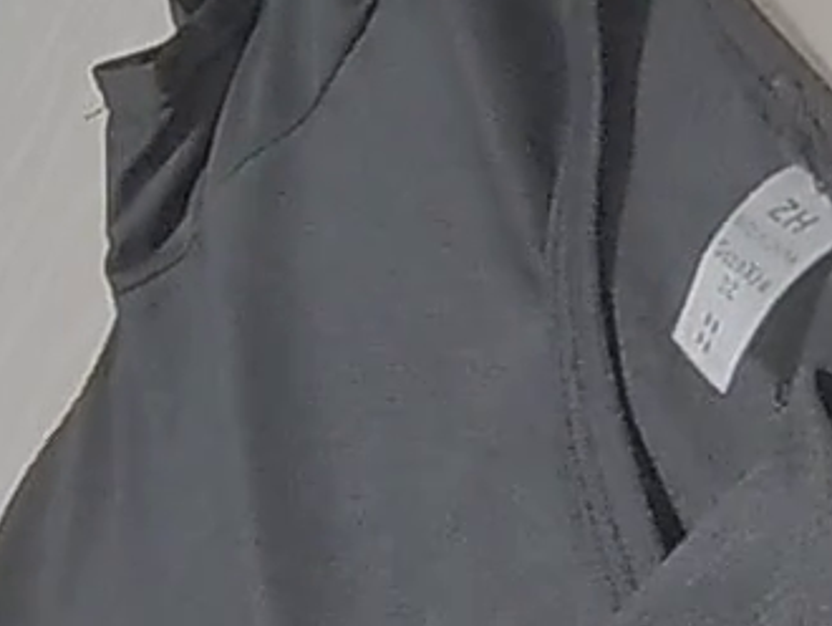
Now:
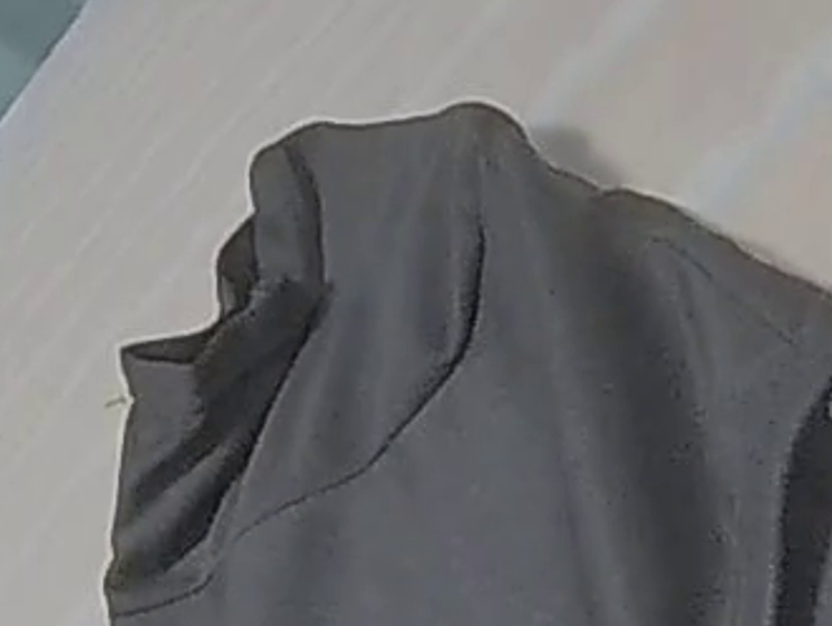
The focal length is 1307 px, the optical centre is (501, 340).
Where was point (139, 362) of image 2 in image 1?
[111, 75]
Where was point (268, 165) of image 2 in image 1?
out of view
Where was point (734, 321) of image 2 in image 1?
out of view
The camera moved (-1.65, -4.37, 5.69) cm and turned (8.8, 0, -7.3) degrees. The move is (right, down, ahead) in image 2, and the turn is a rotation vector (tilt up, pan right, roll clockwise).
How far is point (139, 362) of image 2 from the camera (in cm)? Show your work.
Match in image 1: (111, 75)
Lens distortion: too large to triangulate
Estimated depth ~ 36.2 cm
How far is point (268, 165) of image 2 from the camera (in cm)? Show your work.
Match in image 1: out of view, so can't triangulate
Estimated depth ~ 39.5 cm
